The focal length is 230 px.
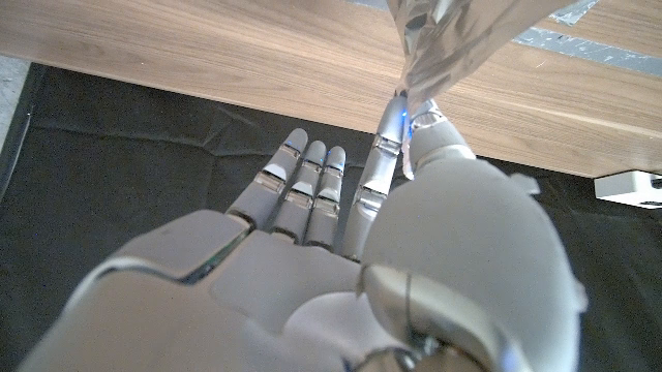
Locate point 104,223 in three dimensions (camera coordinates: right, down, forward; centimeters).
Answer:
(-42.0, 5.0, 41.9)

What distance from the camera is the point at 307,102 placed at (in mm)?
427

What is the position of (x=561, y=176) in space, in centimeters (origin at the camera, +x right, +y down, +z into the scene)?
(54.5, -4.0, 55.5)

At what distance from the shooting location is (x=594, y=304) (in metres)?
0.471

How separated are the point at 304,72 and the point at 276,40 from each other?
0.060 meters

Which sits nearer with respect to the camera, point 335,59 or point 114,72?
point 335,59

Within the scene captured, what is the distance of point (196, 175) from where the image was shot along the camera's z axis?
44.8 centimetres

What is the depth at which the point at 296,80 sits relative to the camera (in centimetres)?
37.5

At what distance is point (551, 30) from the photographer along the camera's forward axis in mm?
243

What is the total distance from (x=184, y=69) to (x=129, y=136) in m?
0.188

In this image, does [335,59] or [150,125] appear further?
[150,125]

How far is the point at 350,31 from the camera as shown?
0.278 meters

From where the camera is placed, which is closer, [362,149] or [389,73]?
[389,73]

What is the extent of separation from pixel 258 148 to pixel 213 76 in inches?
5.25

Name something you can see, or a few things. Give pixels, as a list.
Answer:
- foil (454,30)

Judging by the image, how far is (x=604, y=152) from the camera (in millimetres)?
440

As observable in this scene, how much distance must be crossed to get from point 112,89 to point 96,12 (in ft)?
0.688

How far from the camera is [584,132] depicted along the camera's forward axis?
0.395 metres
